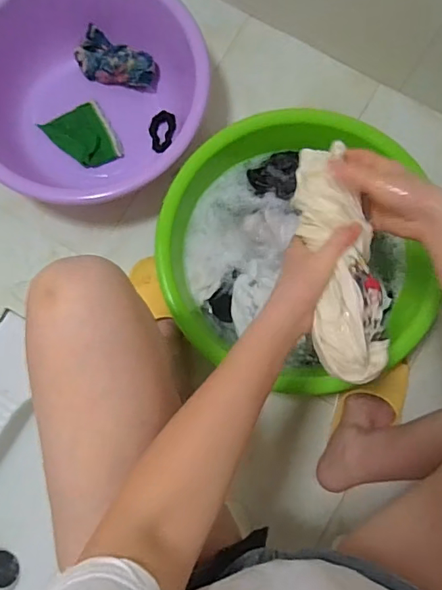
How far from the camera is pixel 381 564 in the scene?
0.512 metres

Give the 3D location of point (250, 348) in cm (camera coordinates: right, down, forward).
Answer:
(2.6, 4.8, 44.2)

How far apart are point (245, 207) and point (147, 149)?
0.781 feet

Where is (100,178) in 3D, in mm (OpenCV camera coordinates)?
(-228, -220, 904)

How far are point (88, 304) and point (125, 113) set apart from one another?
0.659 meters

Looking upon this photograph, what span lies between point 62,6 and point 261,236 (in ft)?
1.781

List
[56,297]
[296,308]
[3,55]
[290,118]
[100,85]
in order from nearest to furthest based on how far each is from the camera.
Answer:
1. [56,297]
2. [296,308]
3. [290,118]
4. [3,55]
5. [100,85]

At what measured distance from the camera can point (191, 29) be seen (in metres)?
0.783

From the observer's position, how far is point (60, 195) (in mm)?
842

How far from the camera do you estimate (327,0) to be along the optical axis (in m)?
0.822

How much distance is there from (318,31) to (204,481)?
833 millimetres

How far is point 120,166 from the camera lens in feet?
2.999

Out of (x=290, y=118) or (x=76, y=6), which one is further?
(x=76, y=6)

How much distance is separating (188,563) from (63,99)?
0.856m

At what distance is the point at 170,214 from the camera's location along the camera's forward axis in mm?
757

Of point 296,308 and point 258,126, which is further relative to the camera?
point 258,126

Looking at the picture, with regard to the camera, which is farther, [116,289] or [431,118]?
[431,118]

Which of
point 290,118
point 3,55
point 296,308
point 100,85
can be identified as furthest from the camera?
point 100,85

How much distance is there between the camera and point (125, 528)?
0.346 m

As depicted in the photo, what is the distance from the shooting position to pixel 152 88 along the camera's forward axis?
933 millimetres

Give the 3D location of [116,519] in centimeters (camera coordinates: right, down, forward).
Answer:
(-7.5, 16.0, 35.2)

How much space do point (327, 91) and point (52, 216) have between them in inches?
22.90

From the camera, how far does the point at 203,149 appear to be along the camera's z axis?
0.750m
